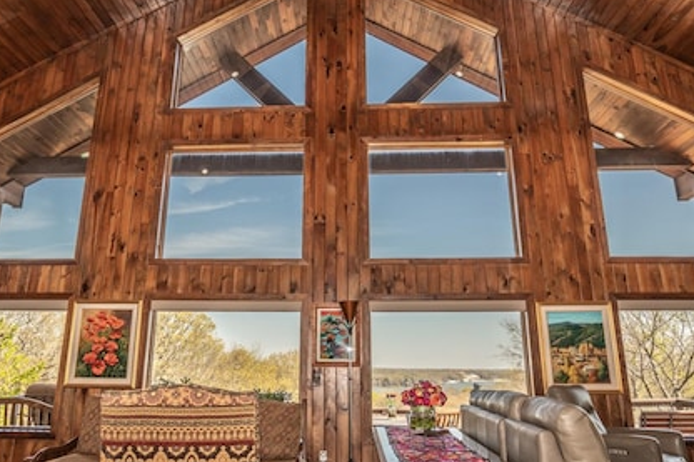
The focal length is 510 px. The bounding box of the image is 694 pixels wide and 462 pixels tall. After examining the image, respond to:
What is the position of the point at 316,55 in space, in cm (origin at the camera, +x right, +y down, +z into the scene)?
(-42, -233, 671)

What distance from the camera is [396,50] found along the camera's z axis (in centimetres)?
690

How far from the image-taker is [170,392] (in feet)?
6.65

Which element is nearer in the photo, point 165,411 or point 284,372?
point 165,411

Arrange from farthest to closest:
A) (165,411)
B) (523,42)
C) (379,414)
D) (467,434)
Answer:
(523,42) > (379,414) > (467,434) > (165,411)

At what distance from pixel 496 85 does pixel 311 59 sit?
2.45 metres

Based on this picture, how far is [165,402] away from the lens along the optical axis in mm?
2011

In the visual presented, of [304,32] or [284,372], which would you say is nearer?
[284,372]

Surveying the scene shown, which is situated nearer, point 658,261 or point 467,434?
point 467,434

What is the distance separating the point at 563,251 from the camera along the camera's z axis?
5.97 m

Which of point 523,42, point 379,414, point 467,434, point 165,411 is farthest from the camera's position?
point 523,42

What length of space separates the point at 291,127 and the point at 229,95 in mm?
992

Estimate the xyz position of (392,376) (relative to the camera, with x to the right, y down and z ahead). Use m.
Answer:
(0.49, 1.59, 5.72)

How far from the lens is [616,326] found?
19.0 feet

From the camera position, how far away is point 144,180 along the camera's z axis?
623cm

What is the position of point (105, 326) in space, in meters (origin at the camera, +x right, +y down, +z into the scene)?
(-2.73, 1.07, 5.70)

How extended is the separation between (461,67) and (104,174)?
4.80m

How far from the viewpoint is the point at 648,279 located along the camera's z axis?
5.92 metres

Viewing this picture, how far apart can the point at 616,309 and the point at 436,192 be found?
2357 mm

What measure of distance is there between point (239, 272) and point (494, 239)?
3.00m

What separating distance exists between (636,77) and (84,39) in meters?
7.23

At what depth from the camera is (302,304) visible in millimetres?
5813

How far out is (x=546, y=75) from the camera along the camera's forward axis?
6.63 meters
